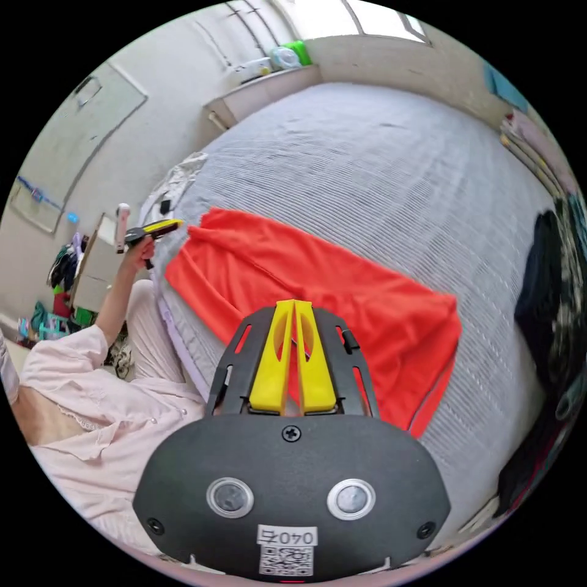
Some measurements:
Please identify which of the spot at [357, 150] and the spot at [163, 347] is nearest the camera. Of the spot at [357, 150] and the spot at [163, 347], nearest the camera position is the spot at [357, 150].
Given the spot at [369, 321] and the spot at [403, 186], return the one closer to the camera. When the spot at [369, 321] and the spot at [403, 186] are compared by distance to the camera, the closer is the spot at [369, 321].
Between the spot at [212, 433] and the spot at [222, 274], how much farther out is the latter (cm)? The depth gap between the spot at [212, 433] and the farther spot at [222, 274] is 30.8 centimeters.
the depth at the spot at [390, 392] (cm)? The distance between the lens and the spot at [390, 392] is 20.7 centimeters.
